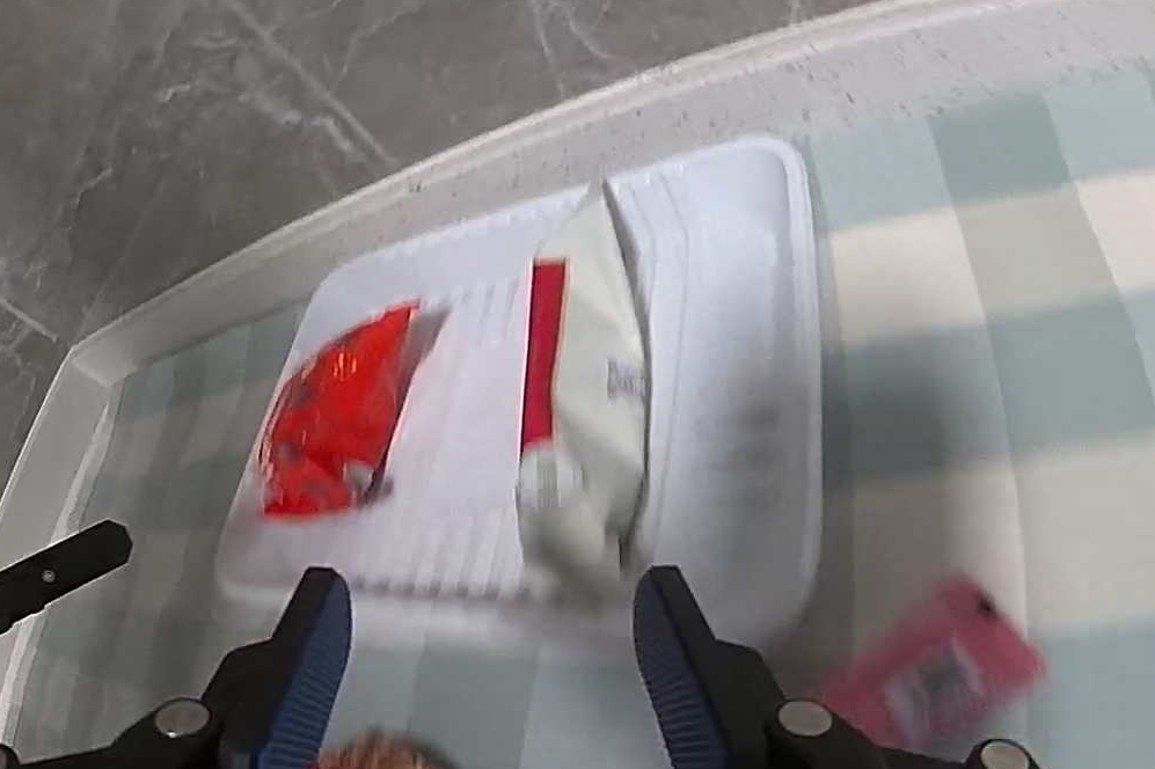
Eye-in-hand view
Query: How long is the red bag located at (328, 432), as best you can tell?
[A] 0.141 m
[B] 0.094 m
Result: B
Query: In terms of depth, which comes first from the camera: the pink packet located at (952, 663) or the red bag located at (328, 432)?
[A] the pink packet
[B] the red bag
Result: A
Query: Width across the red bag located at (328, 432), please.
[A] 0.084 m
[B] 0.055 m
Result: B
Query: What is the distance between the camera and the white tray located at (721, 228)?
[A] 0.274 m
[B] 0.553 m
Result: A
